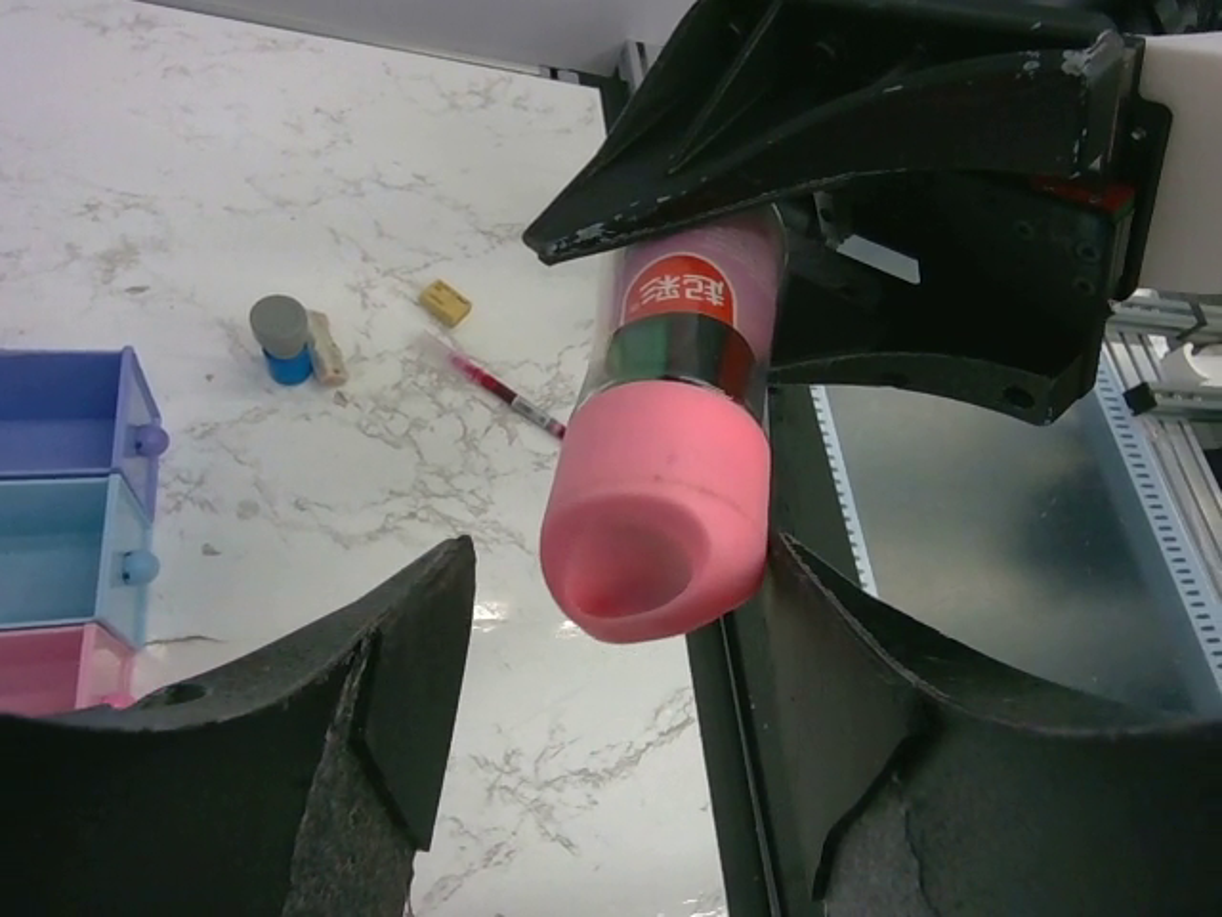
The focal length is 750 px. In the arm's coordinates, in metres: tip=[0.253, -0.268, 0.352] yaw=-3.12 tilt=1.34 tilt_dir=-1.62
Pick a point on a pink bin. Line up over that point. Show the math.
Pink bin: pixel (58, 669)
Spot straight below the gripper: (613, 554)
Offset right in the image ≈ -0.215 m
Offset up in the image ≈ 0.025 m, ignoring height (the point only appears below the landing spot because of the viewpoint)
Image right, in the arm's axes = (cos(yaw), sin(yaw)) = (cos(-3.12), sin(-3.12)) = (-1.000, -0.022)
Image up, in the arm's axes = (-sin(yaw), cos(yaw)) = (0.022, -1.000)
Move = offset right · image right + offset up · image up = -0.215 · (-1.000, -0.022) + 0.025 · (0.022, -1.000) = (0.216, -0.020) m
Target = tip + move = (0.253, -0.268) + (0.216, -0.020) = (0.469, -0.288) m
Distance to move = √(0.216² + (-0.020)²) = 0.217 m
Lined up already (within 0.02 m)? 0.217 ≥ 0.02, so no
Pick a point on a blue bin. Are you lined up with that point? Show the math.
Blue bin: pixel (79, 564)
Spot straight below the gripper: (613, 554)
Offset right in the image ≈ -0.222 m
Offset up in the image ≈ 0.083 m
Image right, in the arm's axes = (cos(yaw), sin(yaw)) = (cos(-3.12), sin(-3.12)) = (-1.000, -0.022)
Image up, in the arm's axes = (-sin(yaw), cos(yaw)) = (0.022, -1.000)
Move = offset right · image right + offset up · image up = -0.222 · (-1.000, -0.022) + 0.083 · (0.022, -1.000) = (0.224, -0.078) m
Target = tip + move = (0.253, -0.268) + (0.224, -0.078) = (0.477, -0.346) m
Distance to move = √(0.224² + (-0.078)²) = 0.237 m
Lined up (within 0.02 m)? 0.237 ≥ 0.02, so no
